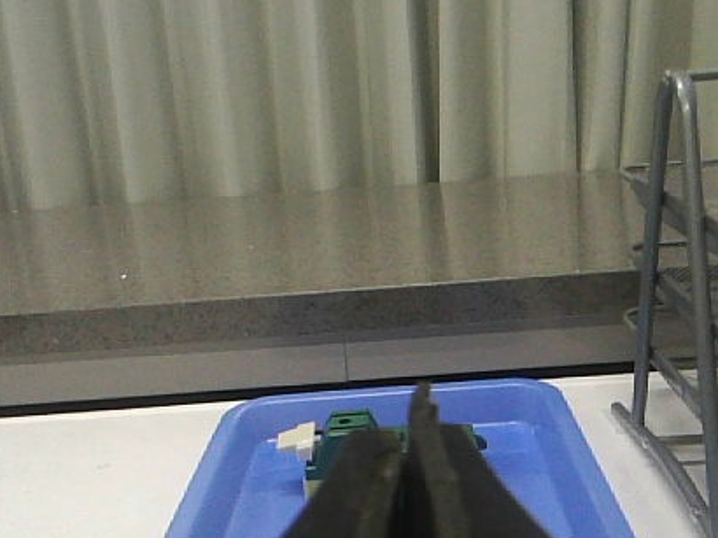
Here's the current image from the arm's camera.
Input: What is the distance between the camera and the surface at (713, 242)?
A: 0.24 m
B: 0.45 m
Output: B: 0.45 m
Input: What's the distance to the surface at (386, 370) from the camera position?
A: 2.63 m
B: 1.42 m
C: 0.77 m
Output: C: 0.77 m
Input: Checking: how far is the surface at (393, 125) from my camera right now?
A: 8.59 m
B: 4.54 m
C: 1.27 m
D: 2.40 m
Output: C: 1.27 m
